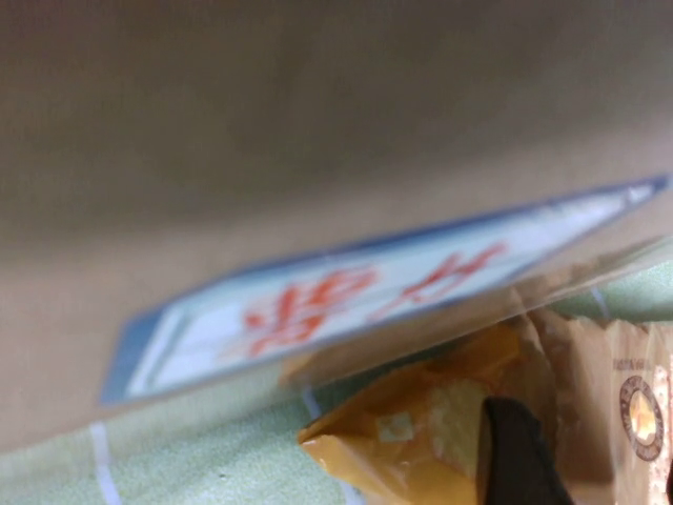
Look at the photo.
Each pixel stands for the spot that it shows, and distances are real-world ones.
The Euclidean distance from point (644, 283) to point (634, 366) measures 4 centimeters.
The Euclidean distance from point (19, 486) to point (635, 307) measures 18 centimeters.
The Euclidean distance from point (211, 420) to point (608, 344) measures 11 centimeters.
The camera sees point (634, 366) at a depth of 19 centimeters.
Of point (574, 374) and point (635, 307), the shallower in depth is point (574, 374).
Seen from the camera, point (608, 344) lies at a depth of 18 centimeters.
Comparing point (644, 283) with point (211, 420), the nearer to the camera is point (211, 420).
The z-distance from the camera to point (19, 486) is 13 centimeters.
